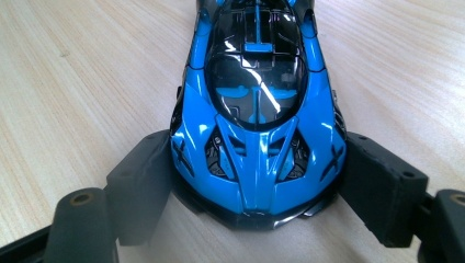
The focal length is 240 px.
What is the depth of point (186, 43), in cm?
14.8
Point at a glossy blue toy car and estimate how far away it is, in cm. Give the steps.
Pixel: (257, 128)
Edges: (173, 113), (340, 113)
Size in pixels = 340 − 173 = 167 px
Real size ≈ 5.9 cm
Distance from the camera = focal length × real size ÷ size in pixels = 240 × 5.9 ÷ 167 = 8.5 cm
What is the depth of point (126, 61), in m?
0.141
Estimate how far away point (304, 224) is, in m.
0.095
